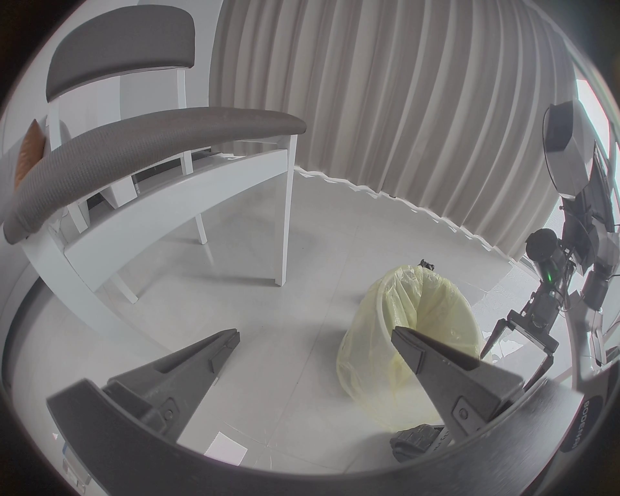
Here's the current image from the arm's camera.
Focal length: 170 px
The z-distance from the camera to the spot at pixel (352, 251) is 0.71 m.
The spot at pixel (296, 261) lies at roughly 0.62 m from the camera.
From the spot at pixel (364, 168) to the spot at pixel (352, 251) it is 0.85 m.
In camera coordinates, the spot at pixel (364, 168) has a depth of 1.20 m.
